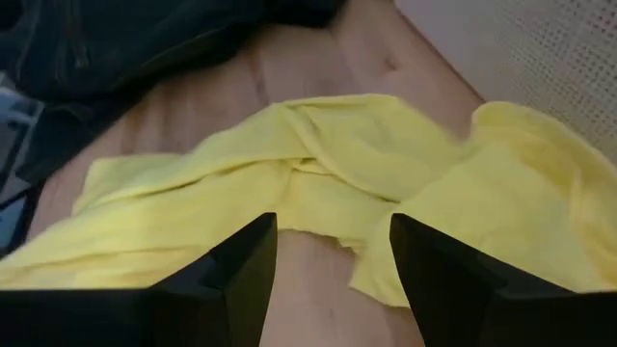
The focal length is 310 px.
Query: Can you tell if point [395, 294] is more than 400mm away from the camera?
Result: no
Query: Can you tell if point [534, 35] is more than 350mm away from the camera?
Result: no
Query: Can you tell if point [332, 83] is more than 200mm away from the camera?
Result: yes
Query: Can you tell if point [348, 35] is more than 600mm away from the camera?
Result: no
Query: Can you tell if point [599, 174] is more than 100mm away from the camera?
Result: yes
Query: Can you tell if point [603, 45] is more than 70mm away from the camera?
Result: yes
